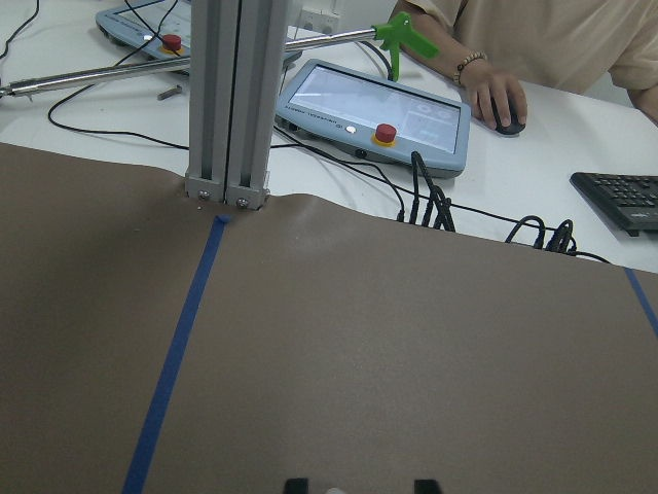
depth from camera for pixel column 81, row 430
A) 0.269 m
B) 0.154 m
A
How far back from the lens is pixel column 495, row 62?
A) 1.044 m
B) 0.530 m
A
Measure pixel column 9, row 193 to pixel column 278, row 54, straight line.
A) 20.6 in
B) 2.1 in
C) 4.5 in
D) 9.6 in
D
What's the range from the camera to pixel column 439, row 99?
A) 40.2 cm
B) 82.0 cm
B
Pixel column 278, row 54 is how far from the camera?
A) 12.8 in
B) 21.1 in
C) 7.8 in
A
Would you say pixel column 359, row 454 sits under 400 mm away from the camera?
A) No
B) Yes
B
